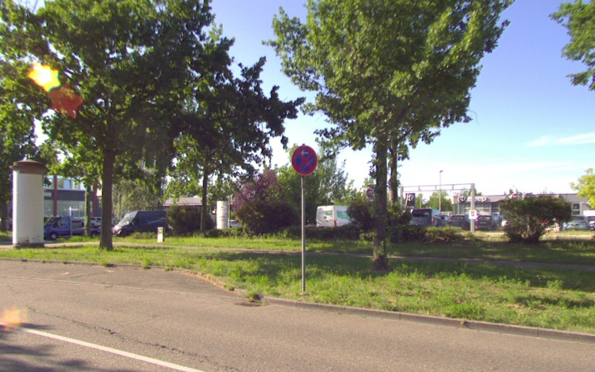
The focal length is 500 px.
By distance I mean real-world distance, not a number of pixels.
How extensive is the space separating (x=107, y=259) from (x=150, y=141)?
4.49 m

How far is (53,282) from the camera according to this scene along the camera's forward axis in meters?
12.5

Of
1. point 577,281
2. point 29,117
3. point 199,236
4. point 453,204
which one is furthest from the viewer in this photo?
point 453,204

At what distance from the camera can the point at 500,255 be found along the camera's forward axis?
17538mm

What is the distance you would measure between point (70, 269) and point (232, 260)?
17.2 ft

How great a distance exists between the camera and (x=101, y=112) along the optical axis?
64.2 feet

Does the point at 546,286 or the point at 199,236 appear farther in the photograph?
the point at 199,236

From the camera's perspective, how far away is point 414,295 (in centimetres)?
948

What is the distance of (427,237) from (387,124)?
1089cm

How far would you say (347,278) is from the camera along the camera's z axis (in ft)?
36.7

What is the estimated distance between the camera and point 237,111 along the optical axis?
18609mm

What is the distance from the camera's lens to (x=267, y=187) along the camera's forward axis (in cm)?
4617

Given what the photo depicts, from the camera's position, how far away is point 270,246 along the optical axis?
2273cm

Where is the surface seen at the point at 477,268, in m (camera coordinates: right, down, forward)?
(4.64, 2.09, 13.32)

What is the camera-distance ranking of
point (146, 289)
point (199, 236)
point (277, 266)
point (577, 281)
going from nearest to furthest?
point (577, 281) → point (146, 289) → point (277, 266) → point (199, 236)

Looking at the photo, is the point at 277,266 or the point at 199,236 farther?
the point at 199,236

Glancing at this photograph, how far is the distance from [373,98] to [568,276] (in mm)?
5839

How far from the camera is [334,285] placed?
10596mm

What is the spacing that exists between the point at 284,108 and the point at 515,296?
37.9 feet

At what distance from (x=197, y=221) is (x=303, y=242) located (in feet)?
30.5

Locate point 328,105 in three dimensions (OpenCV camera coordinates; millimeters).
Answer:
(811, -2084, 13609)

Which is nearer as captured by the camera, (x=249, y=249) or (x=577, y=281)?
(x=577, y=281)

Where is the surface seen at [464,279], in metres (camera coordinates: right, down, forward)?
(3.36, 1.85, 10.38)
